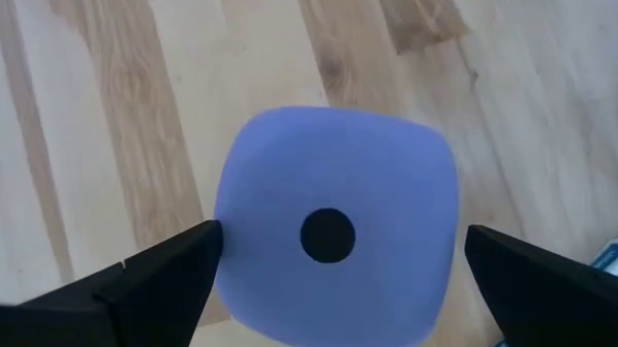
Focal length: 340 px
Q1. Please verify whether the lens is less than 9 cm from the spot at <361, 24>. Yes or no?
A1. No

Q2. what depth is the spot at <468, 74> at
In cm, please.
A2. 17.8 cm

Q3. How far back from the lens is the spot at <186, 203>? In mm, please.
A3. 196 mm

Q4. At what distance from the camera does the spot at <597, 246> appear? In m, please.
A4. 0.164 m

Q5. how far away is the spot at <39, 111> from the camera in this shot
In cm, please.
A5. 21.4 cm

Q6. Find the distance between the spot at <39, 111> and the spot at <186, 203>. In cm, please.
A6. 11.7 cm

